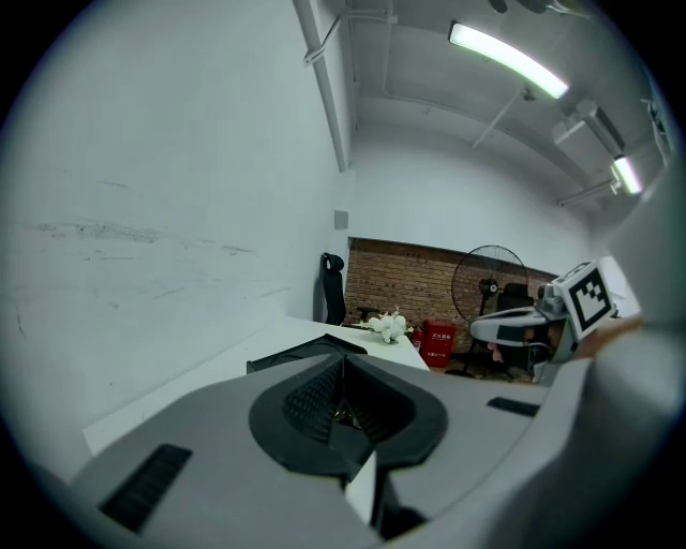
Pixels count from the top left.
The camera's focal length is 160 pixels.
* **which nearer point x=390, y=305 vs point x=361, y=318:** point x=361, y=318
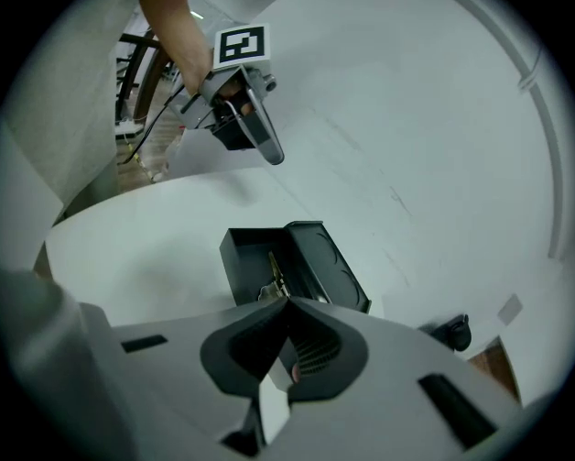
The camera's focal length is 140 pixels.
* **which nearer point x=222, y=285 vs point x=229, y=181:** point x=222, y=285
